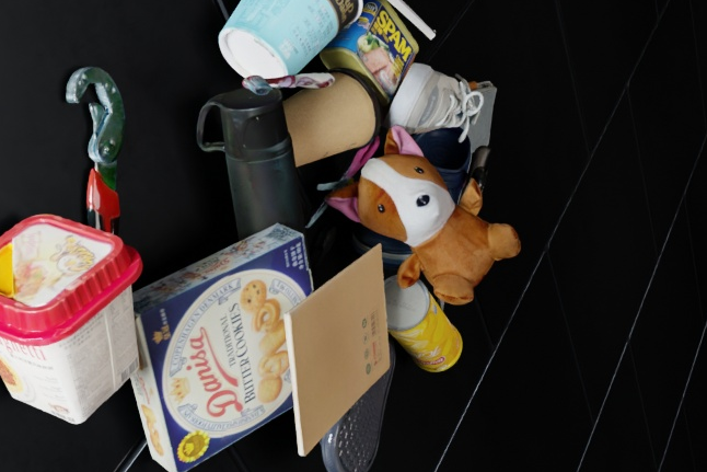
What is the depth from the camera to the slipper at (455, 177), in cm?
123.0
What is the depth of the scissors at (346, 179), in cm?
113.5
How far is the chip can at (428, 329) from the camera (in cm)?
124.9
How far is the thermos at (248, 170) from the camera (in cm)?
99.0
